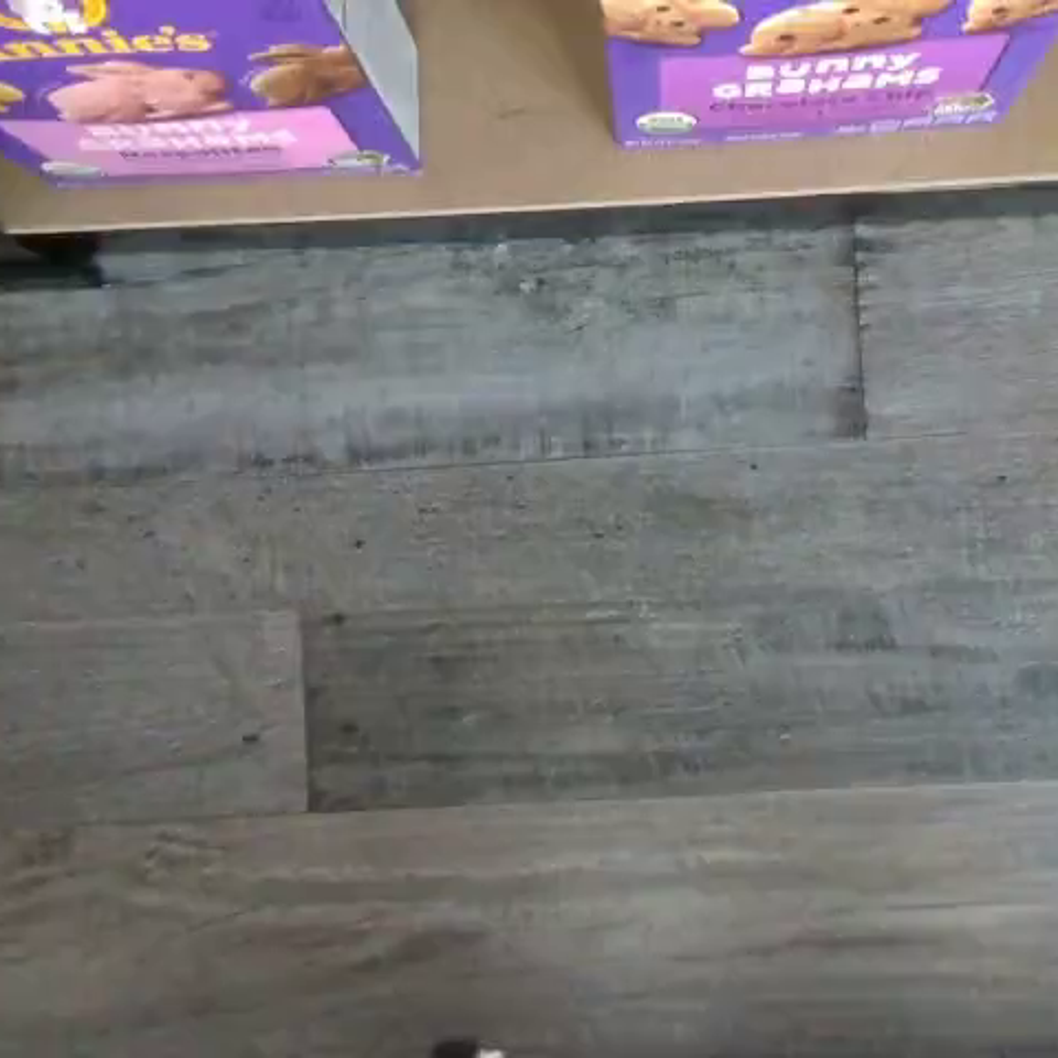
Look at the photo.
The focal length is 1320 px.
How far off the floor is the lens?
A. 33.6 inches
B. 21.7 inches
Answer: B. 21.7 inches
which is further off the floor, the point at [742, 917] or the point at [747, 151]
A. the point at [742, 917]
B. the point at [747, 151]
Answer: B. the point at [747, 151]
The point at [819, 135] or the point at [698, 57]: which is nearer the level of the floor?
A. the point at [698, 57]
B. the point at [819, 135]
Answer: B. the point at [819, 135]
